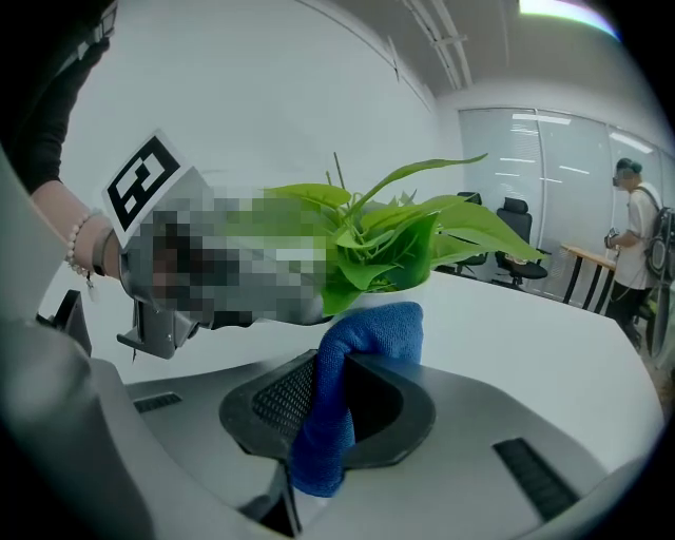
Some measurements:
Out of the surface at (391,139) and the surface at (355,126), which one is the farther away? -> the surface at (391,139)
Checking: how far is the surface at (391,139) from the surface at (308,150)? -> ~699 mm
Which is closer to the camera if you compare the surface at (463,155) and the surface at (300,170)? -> the surface at (300,170)
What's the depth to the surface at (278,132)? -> ~418 mm
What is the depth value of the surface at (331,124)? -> ~539 mm
